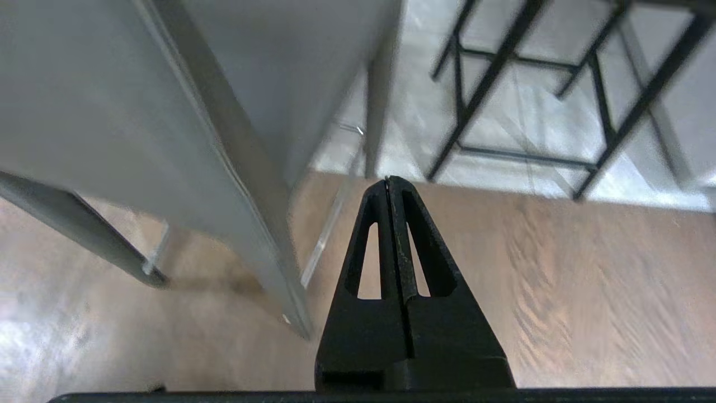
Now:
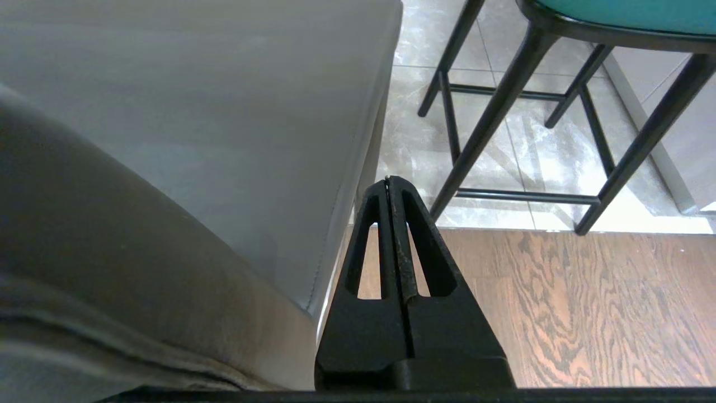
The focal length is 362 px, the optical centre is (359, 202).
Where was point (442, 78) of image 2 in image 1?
[455, 42]
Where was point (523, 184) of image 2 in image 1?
[525, 148]
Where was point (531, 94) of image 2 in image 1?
[544, 64]
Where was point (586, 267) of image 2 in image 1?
[578, 231]
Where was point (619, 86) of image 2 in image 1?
[636, 62]
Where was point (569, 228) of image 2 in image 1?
[566, 194]
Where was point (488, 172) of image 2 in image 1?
[493, 137]
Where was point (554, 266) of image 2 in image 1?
[547, 227]
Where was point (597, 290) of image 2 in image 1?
[586, 252]
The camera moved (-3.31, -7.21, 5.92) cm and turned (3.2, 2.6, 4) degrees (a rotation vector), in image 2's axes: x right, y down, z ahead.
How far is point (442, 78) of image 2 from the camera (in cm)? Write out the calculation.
Same point in image 1: (455, 42)
Lens distortion: small
Corrected for the turn = (455, 42) rotated by (-3.2, -2.6, -4) degrees = (425, 62)
Shift in x = 425 - 442 = -17 px
Pixels from centre = 425 - 359 = 66 px
Depth = (focal length * move right - pixels from centre * move ahead) / shift = (362 * (-3.31) - 66 * 5.92) / (-17) = (-1198.22 - 390.72) / (-17) = -1588.94 / (-17) = 93.5 cm
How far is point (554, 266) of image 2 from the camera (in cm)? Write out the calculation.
Same point in image 1: (547, 227)
Lens distortion: small
Corrected for the turn = (547, 227) rotated by (-3.2, -2.6, -4) degrees = (529, 234)
Shift in y = 234 - 266 = -32 px
Pixels from centre = 234 - 202 = 32 px
Depth = (focal length * move down - pixels from centre * move ahead) / shift = (362 * (-7.21) - 32 * 5.92) / (-32) = (-2610.02 - 189.44) / (-32) = -2799.46 / (-32) = 87.5 cm
